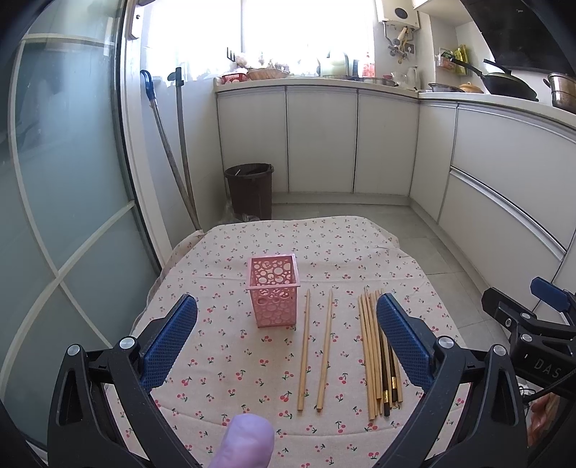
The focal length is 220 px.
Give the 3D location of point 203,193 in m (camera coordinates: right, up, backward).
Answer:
(-0.414, 0.204, -1.020)

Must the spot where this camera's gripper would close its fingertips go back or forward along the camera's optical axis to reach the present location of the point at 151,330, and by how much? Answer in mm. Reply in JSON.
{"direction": "back", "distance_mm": 57}

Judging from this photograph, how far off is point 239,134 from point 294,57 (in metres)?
0.92

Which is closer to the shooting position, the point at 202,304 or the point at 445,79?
the point at 202,304

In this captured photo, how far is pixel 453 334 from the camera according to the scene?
29.3cm

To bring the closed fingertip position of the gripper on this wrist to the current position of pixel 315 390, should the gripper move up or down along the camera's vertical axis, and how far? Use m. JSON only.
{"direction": "down", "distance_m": 0.182}

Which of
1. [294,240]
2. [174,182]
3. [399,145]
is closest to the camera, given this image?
[294,240]

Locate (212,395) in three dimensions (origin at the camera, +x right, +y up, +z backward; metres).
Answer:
(-0.108, -0.229, -0.241)

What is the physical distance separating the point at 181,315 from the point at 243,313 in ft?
1.02

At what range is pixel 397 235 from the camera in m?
1.07

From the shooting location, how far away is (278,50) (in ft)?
4.44

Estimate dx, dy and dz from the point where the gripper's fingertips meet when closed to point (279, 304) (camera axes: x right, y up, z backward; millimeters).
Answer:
(-13, -69, -191)

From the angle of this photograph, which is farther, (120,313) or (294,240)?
(294,240)

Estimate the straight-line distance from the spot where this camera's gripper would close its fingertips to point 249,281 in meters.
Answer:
0.19

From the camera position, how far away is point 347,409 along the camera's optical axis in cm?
22.3

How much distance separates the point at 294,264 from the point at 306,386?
18.6 centimetres

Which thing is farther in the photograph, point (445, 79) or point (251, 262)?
point (445, 79)

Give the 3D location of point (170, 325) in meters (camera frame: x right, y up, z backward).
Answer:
(-0.050, -0.038, -0.079)

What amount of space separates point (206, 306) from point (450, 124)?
1.21 meters

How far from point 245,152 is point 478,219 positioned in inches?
49.44

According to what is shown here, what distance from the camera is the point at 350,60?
3.974 ft

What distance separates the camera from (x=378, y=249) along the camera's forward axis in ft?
1.71

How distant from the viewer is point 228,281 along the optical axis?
0.45 meters

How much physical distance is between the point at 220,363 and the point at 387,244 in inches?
18.68

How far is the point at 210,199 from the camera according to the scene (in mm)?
1105

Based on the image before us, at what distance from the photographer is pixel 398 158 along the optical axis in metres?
1.19

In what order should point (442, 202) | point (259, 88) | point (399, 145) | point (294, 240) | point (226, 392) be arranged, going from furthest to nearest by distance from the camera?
1. point (399, 145)
2. point (259, 88)
3. point (442, 202)
4. point (294, 240)
5. point (226, 392)
